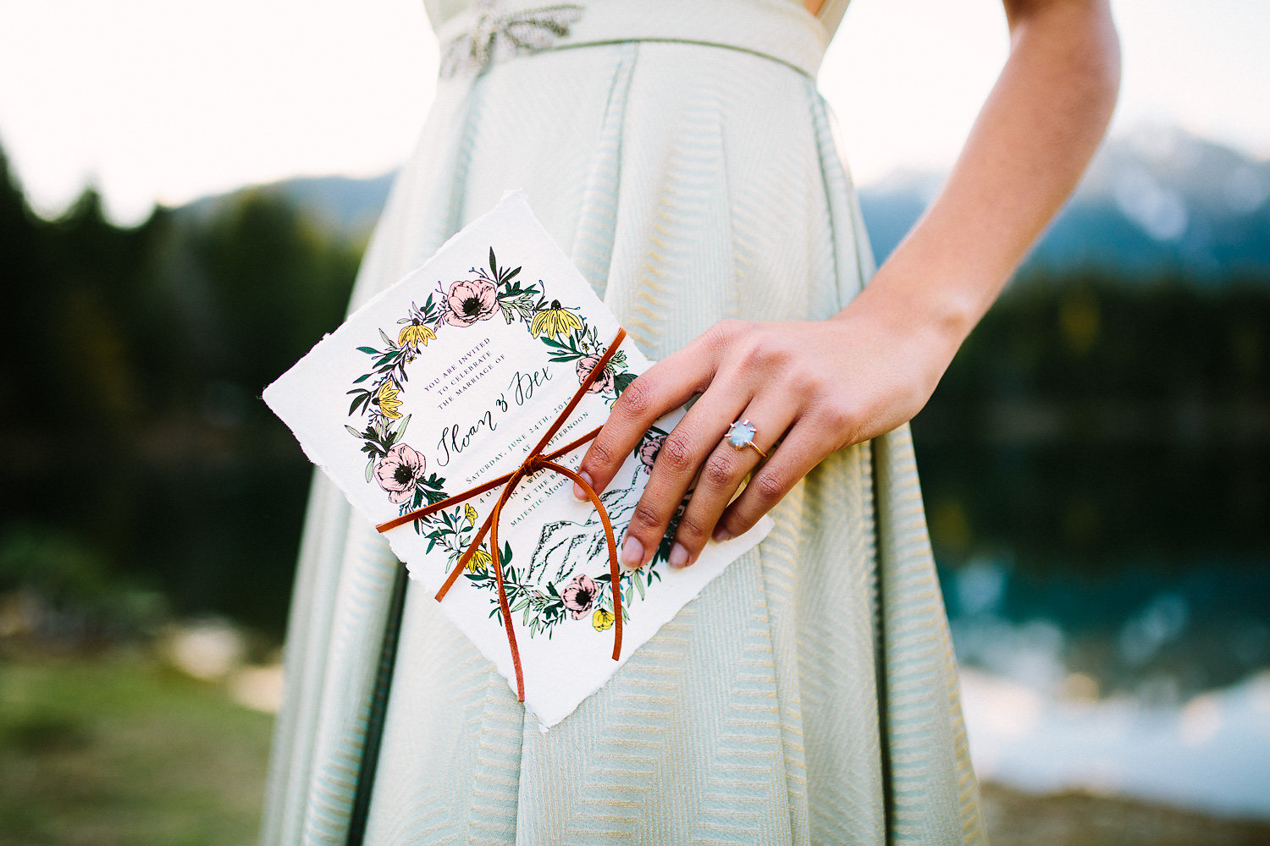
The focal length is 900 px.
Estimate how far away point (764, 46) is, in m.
0.423
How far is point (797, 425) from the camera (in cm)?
35.1
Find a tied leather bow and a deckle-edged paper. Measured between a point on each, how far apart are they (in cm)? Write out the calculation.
Tied leather bow: at (510, 486), depth ≈ 36.0 cm
Deckle-edged paper: at (474, 429), depth ≈ 36.6 cm
Gap across the image ≈ 2.7 cm
Depth gap = 36.6 − 36.0 = 0.6 cm
Distance = √(gap across the image² + depth gap²) = √(2.7² + 0.6²) = 2.8 cm
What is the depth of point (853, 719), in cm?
39.3
